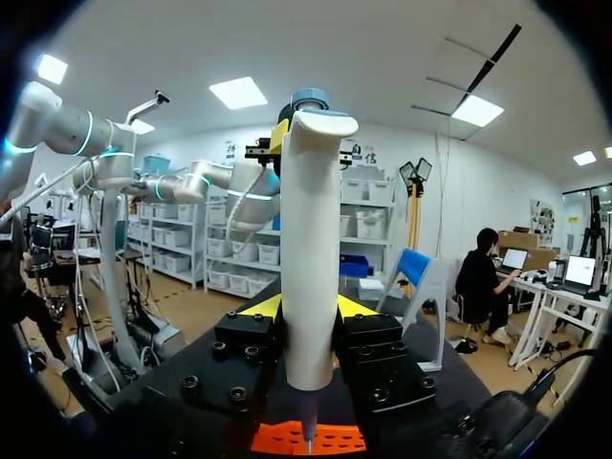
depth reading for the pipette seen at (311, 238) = 0.3 ft.
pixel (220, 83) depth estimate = 5.9 ft.
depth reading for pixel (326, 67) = 5.2 ft.
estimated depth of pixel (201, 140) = 10.3 ft.
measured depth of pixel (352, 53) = 4.3 ft.
